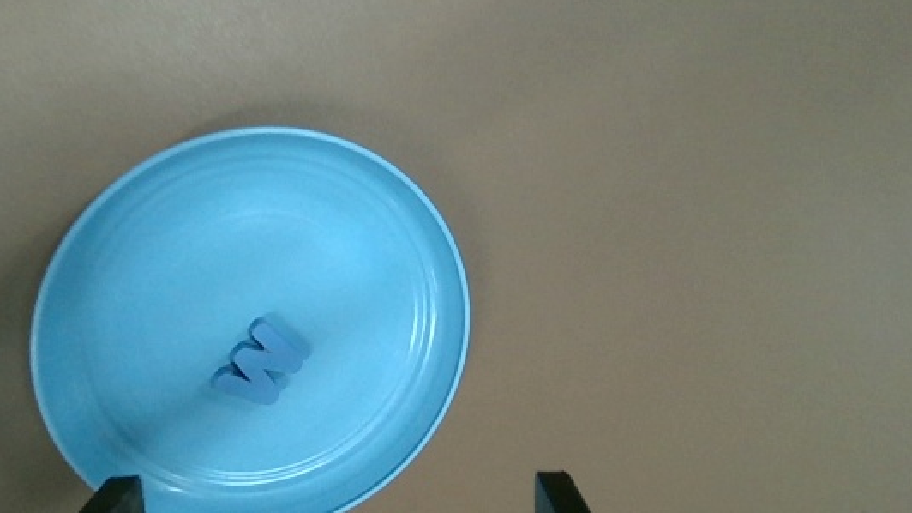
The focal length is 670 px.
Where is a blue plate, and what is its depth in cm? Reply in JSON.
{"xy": [285, 234], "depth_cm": 31.4}
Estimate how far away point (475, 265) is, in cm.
35.5
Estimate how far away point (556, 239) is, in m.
0.368
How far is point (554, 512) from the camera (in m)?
0.129
